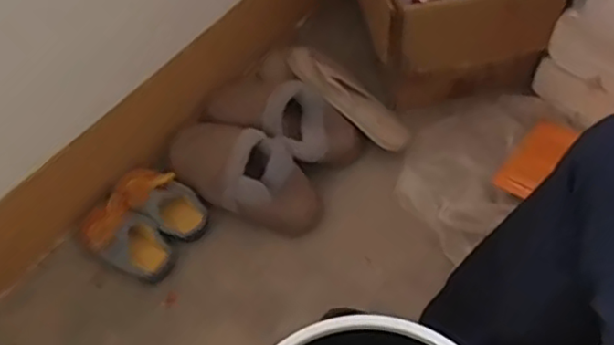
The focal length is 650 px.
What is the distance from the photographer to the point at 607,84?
977 millimetres

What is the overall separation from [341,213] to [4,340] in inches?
20.45

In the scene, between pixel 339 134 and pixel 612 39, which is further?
pixel 339 134

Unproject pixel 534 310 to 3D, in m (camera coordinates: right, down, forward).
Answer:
(0.212, 0.129, 0.604)

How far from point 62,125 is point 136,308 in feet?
0.941

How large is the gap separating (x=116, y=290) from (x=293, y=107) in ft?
1.284

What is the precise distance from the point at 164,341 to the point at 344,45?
0.649 metres

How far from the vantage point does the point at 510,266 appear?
0.606m

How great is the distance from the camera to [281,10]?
3.963 feet

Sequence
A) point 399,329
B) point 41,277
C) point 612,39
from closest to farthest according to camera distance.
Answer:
1. point 399,329
2. point 612,39
3. point 41,277

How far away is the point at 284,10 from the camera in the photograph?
1208mm

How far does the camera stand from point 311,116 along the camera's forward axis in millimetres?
1055

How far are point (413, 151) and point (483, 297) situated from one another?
436 millimetres

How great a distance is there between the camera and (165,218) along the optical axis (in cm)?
98.3

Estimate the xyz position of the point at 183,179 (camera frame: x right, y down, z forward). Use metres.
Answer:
(-0.196, 0.011, 1.027)

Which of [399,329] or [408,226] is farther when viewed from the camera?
[408,226]

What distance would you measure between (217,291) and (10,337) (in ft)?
0.973

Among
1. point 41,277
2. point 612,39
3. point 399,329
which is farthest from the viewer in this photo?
point 41,277

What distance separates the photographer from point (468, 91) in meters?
1.099

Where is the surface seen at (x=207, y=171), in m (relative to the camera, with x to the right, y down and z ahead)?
(-0.156, -0.002, 1.023)

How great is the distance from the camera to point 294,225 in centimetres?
98.2

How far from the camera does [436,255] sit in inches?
38.50

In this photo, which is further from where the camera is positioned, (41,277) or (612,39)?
(41,277)
